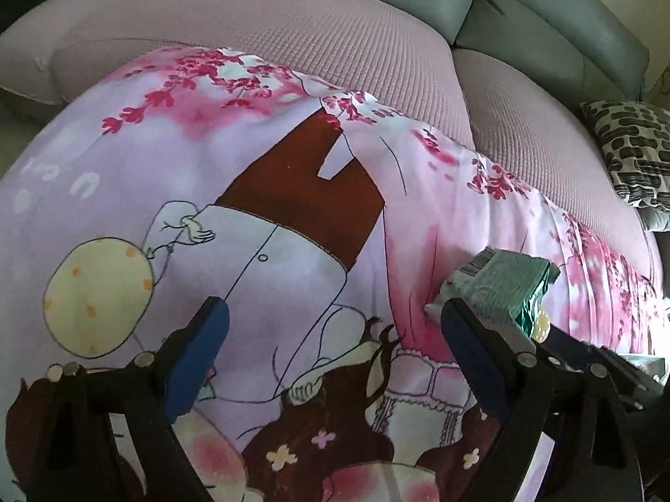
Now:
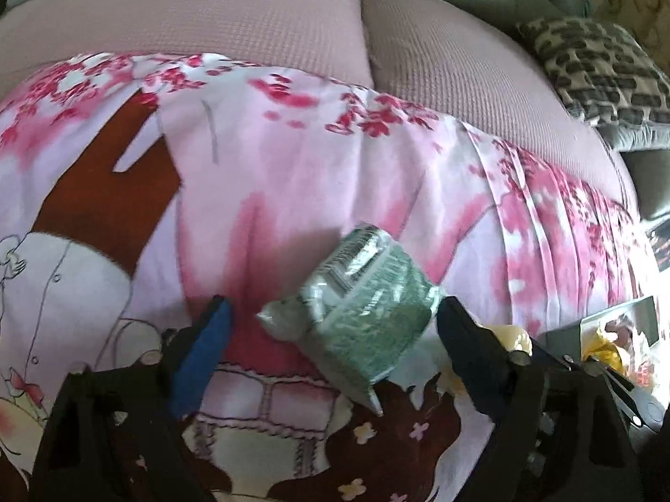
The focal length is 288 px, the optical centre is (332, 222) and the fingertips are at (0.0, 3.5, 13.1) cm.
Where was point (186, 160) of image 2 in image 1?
[384, 186]
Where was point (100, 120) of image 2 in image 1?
[287, 123]
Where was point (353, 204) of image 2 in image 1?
[487, 246]
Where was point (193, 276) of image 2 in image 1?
[397, 278]
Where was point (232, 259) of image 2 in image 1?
[423, 271]
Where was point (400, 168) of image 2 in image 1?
[513, 226]
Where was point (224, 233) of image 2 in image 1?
[418, 250]
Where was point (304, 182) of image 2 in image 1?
[462, 224]
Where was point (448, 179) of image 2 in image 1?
[539, 240]
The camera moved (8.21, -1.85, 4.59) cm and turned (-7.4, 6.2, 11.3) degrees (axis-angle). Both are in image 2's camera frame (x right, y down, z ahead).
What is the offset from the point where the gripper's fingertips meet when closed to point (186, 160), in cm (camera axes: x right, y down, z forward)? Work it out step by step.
In image 1: (384, 186)
Lens distortion: too large to triangulate
Depth by eye ≈ 13.5 cm
Right of the camera ≈ -7.7 cm
Down from the camera ≈ -3.3 cm
From the fingertips = (right, down, depth) - fingertips = (-7.7, -3.3, 13.5) - (0.0, 3.5, 13.1) = (-7.7, -6.8, 0.4) cm
If I closed now, would that point be between the fingertips? no
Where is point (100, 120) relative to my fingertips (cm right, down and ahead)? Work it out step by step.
In image 1: (287, 123)
Lens distortion: too large to triangulate
Depth by eye ≈ 13.2 cm
Right of the camera ≈ -15.0 cm
Down from the camera ≈ -6.6 cm
From the fingertips = (right, down, depth) - fingertips = (-15.0, -6.6, 13.2) - (0.0, 3.5, 13.1) = (-15.0, -10.1, 0.1) cm
If I closed now, would that point be between the fingertips? no
